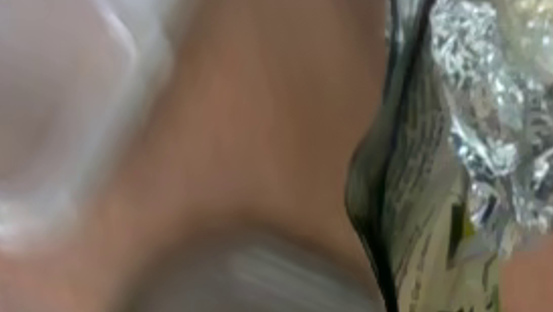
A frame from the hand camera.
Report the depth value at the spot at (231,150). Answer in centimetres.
33.7 cm
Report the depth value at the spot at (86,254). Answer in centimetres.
31.3 cm
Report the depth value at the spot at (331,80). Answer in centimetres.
35.6 cm
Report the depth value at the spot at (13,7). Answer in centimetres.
33.6 cm
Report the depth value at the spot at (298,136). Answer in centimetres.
34.5 cm
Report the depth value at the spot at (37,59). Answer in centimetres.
33.1 cm
